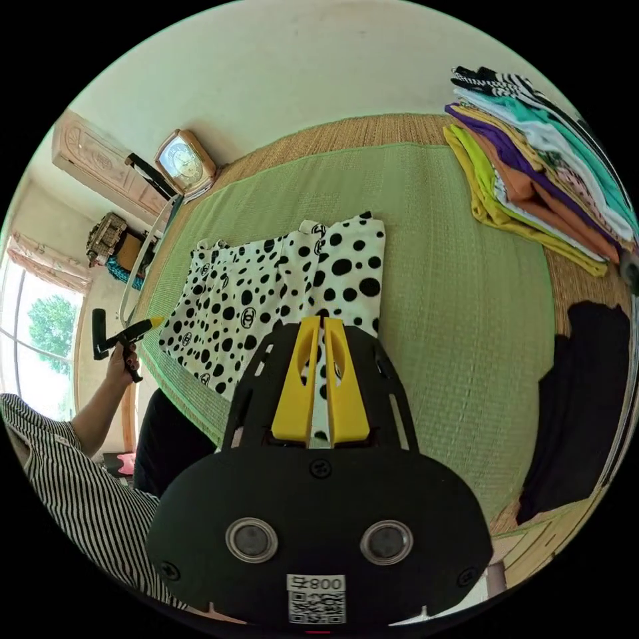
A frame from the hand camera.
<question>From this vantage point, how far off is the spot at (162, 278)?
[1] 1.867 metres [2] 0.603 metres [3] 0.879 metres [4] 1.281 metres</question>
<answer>[2] 0.603 metres</answer>
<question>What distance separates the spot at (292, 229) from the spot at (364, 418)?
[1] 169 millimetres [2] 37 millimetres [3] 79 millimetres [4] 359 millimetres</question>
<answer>[4] 359 millimetres</answer>
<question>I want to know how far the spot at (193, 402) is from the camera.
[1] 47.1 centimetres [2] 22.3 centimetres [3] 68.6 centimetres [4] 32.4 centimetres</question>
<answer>[4] 32.4 centimetres</answer>
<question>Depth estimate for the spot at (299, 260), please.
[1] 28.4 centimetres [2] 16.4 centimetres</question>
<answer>[1] 28.4 centimetres</answer>
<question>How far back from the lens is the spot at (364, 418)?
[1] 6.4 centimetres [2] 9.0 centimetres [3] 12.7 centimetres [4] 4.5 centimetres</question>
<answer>[1] 6.4 centimetres</answer>
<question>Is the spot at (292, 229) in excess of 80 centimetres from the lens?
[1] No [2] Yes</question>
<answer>[1] No</answer>
